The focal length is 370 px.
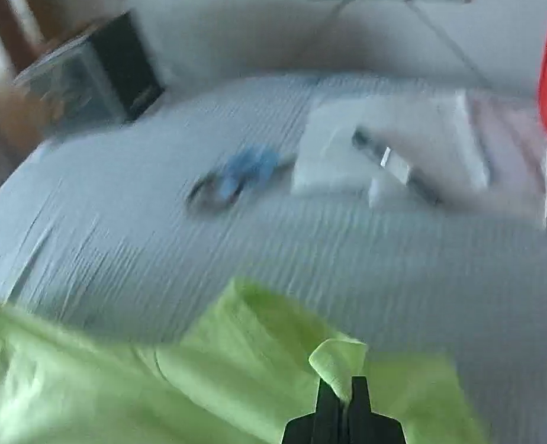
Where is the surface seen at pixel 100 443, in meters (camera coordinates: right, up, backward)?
(-0.104, -0.114, -0.160)

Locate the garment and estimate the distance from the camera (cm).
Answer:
[113, 420], 16.7 cm

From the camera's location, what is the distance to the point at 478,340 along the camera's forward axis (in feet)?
0.618

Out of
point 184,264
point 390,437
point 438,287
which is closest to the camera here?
point 390,437

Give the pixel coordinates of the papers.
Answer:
(409, 148)

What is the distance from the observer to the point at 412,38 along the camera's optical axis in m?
0.429

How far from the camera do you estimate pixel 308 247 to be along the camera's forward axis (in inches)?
10.53

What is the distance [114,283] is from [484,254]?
0.302 meters

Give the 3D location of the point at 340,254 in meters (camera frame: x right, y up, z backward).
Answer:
(0.048, -0.023, -0.256)

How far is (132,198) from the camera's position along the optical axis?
1.216ft

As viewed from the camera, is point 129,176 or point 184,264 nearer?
point 184,264

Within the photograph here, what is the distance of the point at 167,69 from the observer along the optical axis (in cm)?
58.4

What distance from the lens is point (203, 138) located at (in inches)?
15.70

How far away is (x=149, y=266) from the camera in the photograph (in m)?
0.302

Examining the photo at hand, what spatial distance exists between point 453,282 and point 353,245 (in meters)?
0.076

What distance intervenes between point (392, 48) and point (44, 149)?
592mm

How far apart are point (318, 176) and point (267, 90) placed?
7.26 inches

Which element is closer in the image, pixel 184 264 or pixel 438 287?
pixel 438 287

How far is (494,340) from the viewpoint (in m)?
0.185
